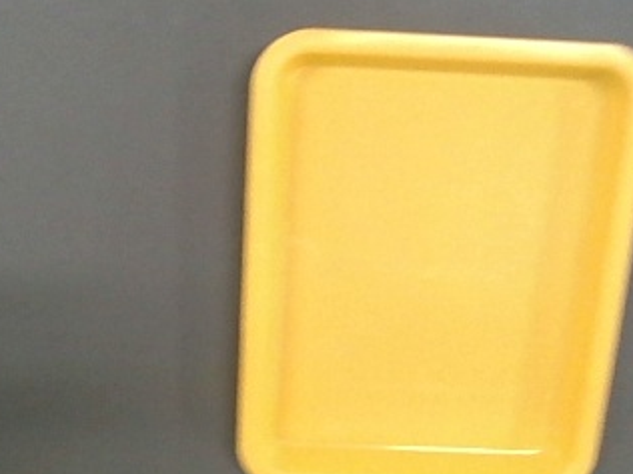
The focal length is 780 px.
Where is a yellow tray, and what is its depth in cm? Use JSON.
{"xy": [443, 185], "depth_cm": 54.6}
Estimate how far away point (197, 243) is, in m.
0.56
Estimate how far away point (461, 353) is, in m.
0.58
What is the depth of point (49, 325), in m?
0.58
